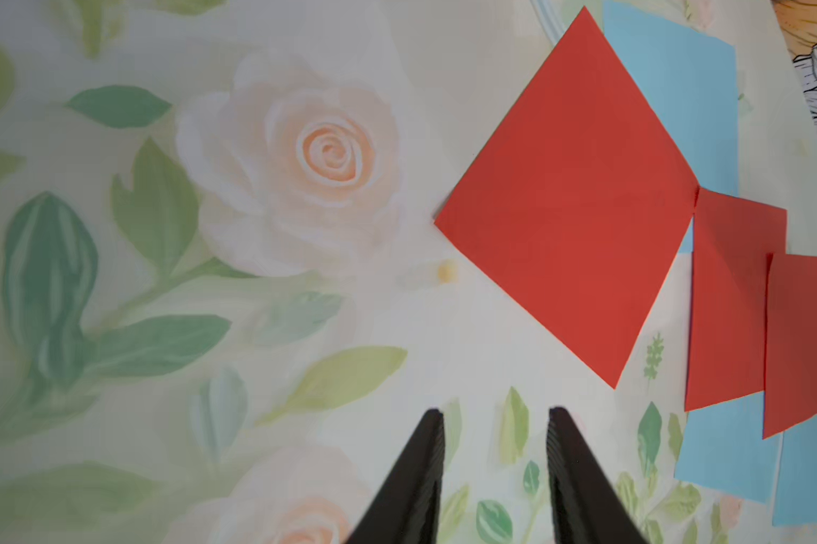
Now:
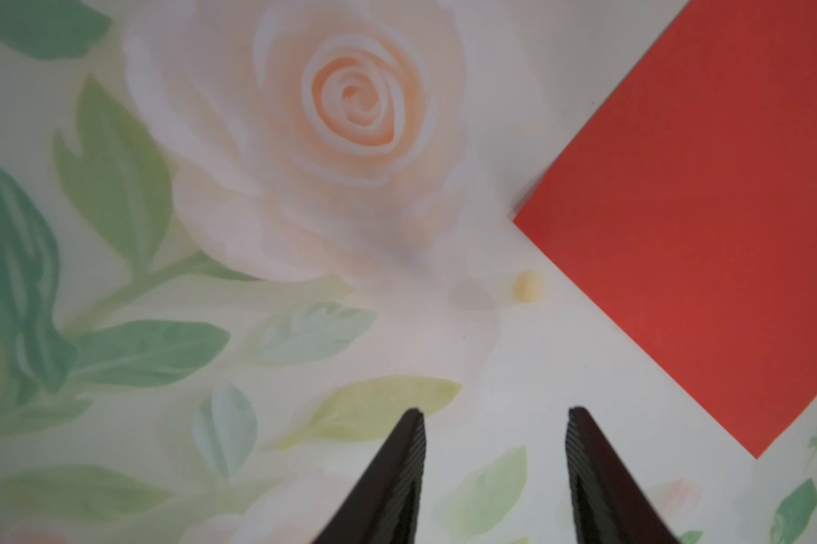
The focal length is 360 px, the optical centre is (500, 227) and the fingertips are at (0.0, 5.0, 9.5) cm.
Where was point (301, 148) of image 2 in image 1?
[294, 183]
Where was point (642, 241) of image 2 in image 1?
[516, 235]
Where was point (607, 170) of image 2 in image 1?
[488, 190]
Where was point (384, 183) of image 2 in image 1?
[349, 204]
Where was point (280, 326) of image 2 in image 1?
[272, 313]
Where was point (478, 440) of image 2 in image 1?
[422, 396]
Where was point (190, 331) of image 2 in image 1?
[198, 322]
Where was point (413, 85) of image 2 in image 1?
[367, 144]
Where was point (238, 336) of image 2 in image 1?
[238, 323]
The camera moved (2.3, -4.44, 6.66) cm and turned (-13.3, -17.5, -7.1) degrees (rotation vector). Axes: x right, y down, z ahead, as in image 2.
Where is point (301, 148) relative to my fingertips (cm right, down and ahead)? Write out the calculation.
Match in image 1: (294, 183)
Lens distortion: small
Without the rotation = (294, 183) rotated by (13.3, 17.5, 7.1) degrees = (425, 86)
Shift in x = 425 - 301 = 124 px
Pixels from centre = 425 - 500 = -75 px
Depth = (focal length * move right - pixels from centre * move ahead) / shift = (360 * 2.3 - (-75) * 6.66) / 124 = (828 - (-499.5)) / 124 = 1327.5 / 124 = 10.7 cm
Right of the camera = (x - centre x) * depth / focal length = (301 - 500) * 10.7 / 360 = -5.9 cm
Down from the camera = (y - centre y) * depth / focal length = (148 - 227) * 10.7 / 360 = -2.3 cm
Offset = (right, down, depth) - fingertips = (-5.9, -2.3, 10.7) - (0.0, 5.0, 9.5) = (-5.9, -7.3, 1.2) cm
If I closed now, would that point be between the fingertips? no
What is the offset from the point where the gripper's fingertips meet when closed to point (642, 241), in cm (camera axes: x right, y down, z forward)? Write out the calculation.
Match in image 1: (516, 235)
Lens distortion: small
Without the rotation = (516, 235) rotated by (13.3, 17.5, 7.1) degrees = (638, 157)
Shift in y = 157 - 241 = -84 px
Pixels from centre = 157 - 227 = -70 px
Depth = (focal length * move down - pixels from centre * move ahead) / shift = (360 * (-4.44) - (-70) * 6.66) / (-84) = (-1598.4 - (-466.2)) / (-84) = -1132.2 / (-84) = 13.5 cm
Right of the camera = (x - centre x) * depth / focal length = (642 - 500) * 13.5 / 360 = 5.3 cm
Down from the camera = (y - centre y) * depth / focal length = (241 - 227) * 13.5 / 360 = 0.5 cm
Offset = (right, down, depth) - fingertips = (5.3, 0.5, 13.5) - (0.0, 5.0, 9.5) = (5.3, -4.5, 4.0) cm
If I closed now, would that point be between the fingertips? no
